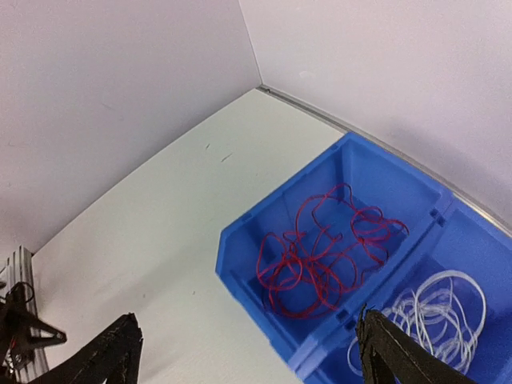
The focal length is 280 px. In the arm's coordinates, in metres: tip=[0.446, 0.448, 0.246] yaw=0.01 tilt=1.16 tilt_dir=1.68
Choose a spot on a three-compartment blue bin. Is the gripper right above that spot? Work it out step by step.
Three-compartment blue bin: pixel (312, 346)
Spot straight below the gripper: (294, 360)
Gap right in the picture ~ 0.018 m
Gap up in the picture ~ 0.010 m
Picture right, in the arm's axes = (cos(yaw), sin(yaw)) = (cos(0.01), sin(0.01)) = (1.000, 0.010)
Picture up, in the arm's axes = (-sin(yaw), cos(yaw)) = (-0.010, 1.000)
Move = gap right * picture right + gap up * picture up = 0.018 * (1.000, 0.010) + 0.010 * (-0.010, 1.000) = (0.018, 0.010) m
New position = tip + move = (0.446, 0.448) + (0.018, 0.010) = (0.464, 0.458) m
Length of the move = sqrt(0.018**2 + 0.010**2) = 0.021 m
Lined up (within 0.02 m)? 0.021 >= 0.02, so no
